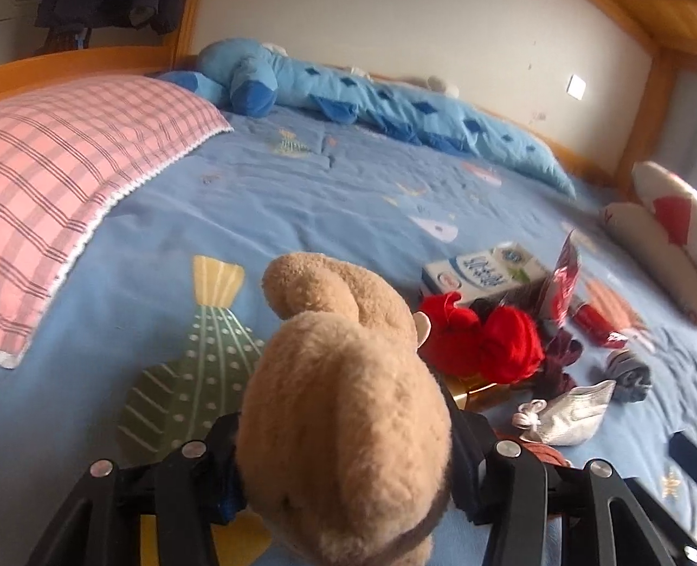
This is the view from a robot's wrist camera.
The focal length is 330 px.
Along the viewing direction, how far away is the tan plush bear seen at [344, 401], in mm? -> Looks like 62mm.
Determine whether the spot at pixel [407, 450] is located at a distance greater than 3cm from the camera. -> Yes
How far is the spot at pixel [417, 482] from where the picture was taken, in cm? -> Looks like 5.6cm.
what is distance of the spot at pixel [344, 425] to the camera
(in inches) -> Approximately 2.3in.
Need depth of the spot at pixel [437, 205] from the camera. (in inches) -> Maybe 21.2in.
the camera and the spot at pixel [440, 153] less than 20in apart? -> No
